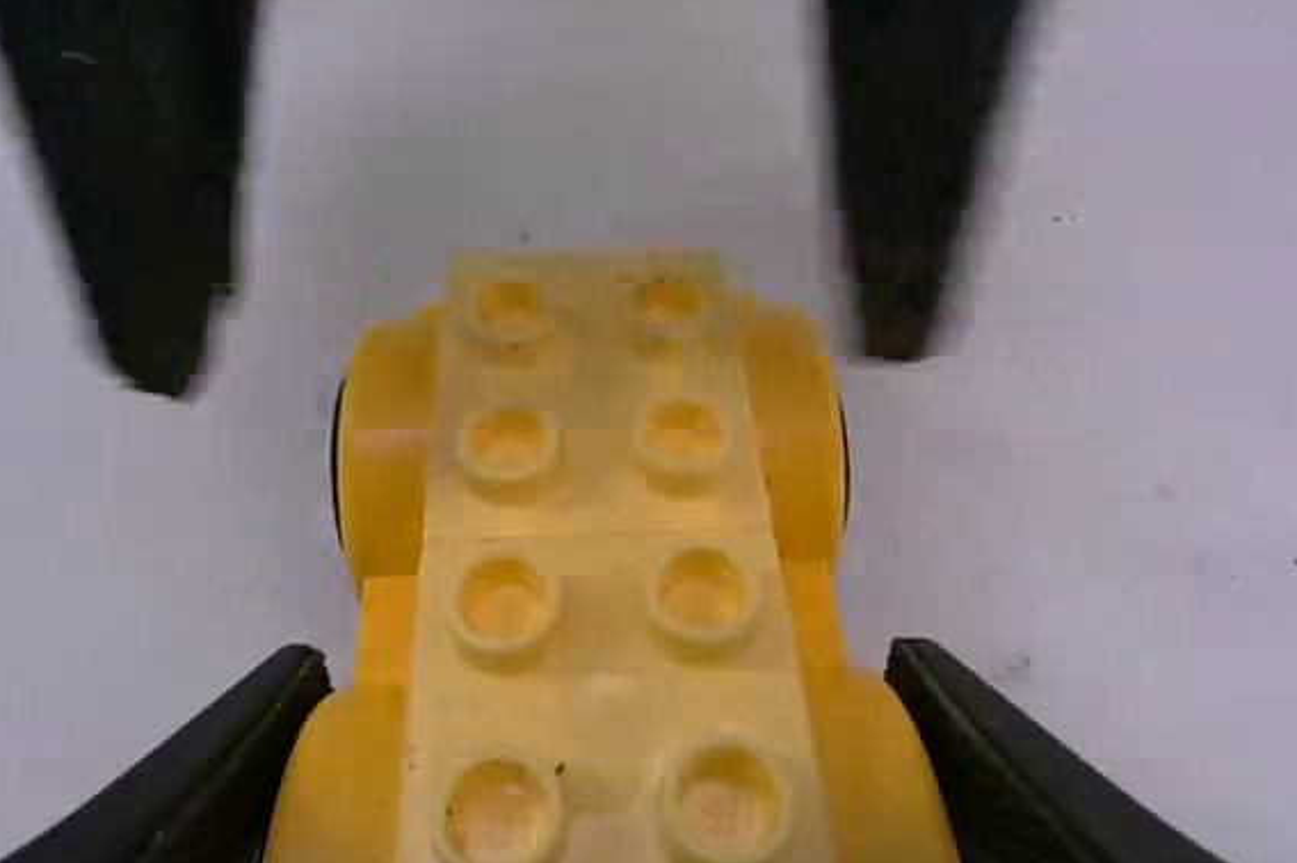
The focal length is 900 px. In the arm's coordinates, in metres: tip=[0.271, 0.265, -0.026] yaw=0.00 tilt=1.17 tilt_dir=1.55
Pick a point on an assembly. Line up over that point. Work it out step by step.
Assembly: pixel (608, 597)
Going straight down, the gripper lands at: (618, 695)
Offset right in the picture ~ -0.001 m
Offset up in the picture ~ -0.003 m
Picture right, in the arm's axes = (cos(yaw), sin(yaw)) = (cos(0.00), sin(0.00)) = (1.000, 0.000)
Picture up, in the arm's axes = (-sin(yaw), cos(yaw)) = (0.000, 1.000)
Move = offset right * picture right + offset up * picture up = -0.001 * (1.000, 0.000) + (-0.003) * (0.000, 1.000) = (-0.001, -0.003) m
New position = tip + move = (0.271, 0.265) + (-0.001, -0.003) = (0.270, 0.262) m
Distance to move = sqrt((-0.001)**2 + (-0.003)**2) = 0.003 m
Already lined up (within 0.02 m)? 0.003 < 0.02, so yes
